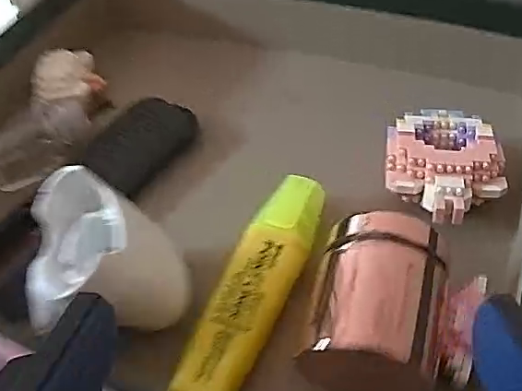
Answer up or down. In the frame, which way is the rose-gold jar at x=381, y=309 from the pink brick toy at x=445, y=157?
Down
To get to the rose-gold jar at x=381, y=309, must the yellow highlighter at x=252, y=290 move right or left in the picture?
Right
To put the black remote at x=141, y=138 where the rose-gold jar at x=381, y=309 is, should it go right or left in the photo?
Right
Toward the pink brick toy at x=445, y=157: must the black remote at x=141, y=138 shift left or right in the frame?
Right
is the yellow highlighter at x=252, y=290 down or up from the pink brick toy at x=445, y=157 in the photo? one word answer
Down
Quick one: in the image, is the black remote at x=141, y=138 down or up from the yellow highlighter at x=252, y=290?
Up
